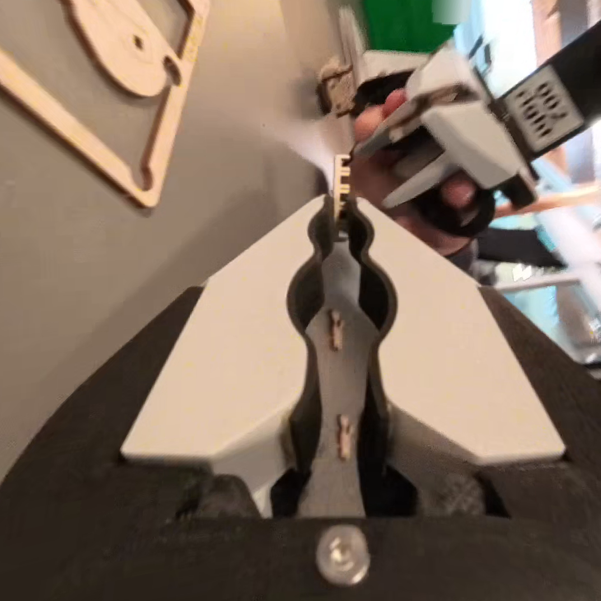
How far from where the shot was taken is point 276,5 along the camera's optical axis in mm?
222

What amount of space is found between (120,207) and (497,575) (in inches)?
3.89

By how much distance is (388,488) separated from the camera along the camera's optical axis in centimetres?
28.4

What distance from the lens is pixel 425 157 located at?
0.712 ft

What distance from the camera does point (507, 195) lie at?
0.639 feet

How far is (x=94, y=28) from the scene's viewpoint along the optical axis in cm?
9.9

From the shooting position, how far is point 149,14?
122mm

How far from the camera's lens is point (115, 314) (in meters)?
0.104

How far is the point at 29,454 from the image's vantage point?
0.235ft

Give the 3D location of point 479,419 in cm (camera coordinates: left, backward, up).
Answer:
(-2.8, -6.9, -1.8)

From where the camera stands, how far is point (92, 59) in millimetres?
102

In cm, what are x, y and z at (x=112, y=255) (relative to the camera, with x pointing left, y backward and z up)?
(4.0, -10.4, 1.1)

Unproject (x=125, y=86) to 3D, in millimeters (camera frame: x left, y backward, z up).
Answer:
(41, -107, 52)
